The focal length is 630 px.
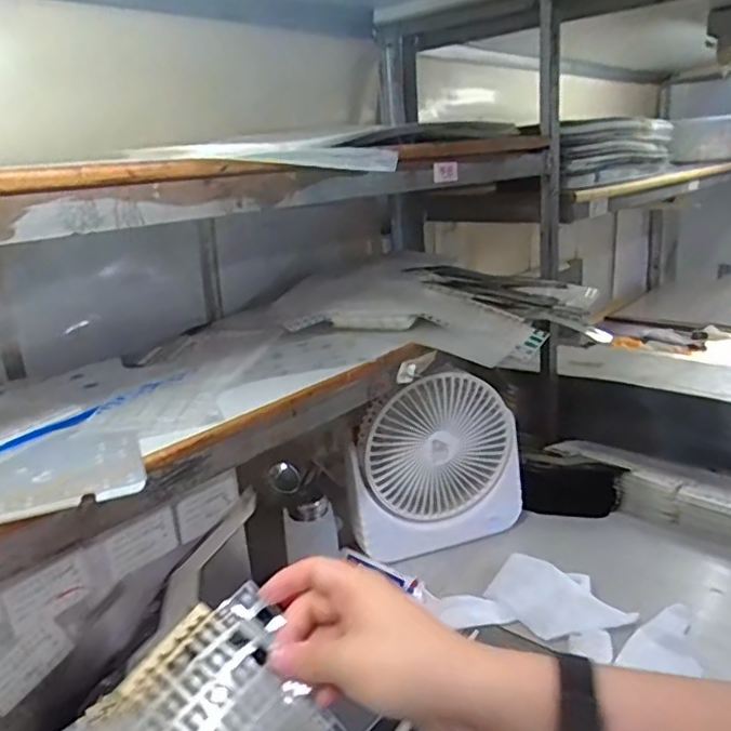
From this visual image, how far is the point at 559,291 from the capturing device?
769mm

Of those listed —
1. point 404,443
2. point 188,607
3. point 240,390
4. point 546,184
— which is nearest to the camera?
point 188,607

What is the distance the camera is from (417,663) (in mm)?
343

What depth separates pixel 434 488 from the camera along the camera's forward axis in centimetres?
69.8

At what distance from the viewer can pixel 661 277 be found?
2.122m

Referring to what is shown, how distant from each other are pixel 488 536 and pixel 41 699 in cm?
45.8

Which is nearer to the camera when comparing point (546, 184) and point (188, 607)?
point (188, 607)

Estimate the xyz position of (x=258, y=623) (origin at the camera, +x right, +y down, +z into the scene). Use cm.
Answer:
(-6.7, 16.2, 39.7)

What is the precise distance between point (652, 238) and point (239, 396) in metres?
1.891

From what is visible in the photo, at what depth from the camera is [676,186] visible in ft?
4.103

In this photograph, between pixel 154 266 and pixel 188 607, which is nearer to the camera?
pixel 188 607

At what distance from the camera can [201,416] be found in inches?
17.69

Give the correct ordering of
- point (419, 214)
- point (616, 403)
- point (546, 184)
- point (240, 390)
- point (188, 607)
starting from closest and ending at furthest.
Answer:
1. point (188, 607)
2. point (240, 390)
3. point (546, 184)
4. point (616, 403)
5. point (419, 214)

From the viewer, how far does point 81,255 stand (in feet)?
2.140

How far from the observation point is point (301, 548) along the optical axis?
2.081 ft

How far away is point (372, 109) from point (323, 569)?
69.6 centimetres

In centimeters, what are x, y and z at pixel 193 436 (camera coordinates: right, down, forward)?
(-11.4, 4.7, 41.7)

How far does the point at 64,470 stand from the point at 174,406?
10.5 centimetres

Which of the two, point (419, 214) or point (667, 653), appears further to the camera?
point (419, 214)

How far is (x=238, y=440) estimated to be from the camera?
44.4 centimetres

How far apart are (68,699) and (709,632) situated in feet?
1.756

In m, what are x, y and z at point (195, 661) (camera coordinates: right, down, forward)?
(-0.101, 0.175, 0.375)

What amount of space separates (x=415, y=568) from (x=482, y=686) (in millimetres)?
338
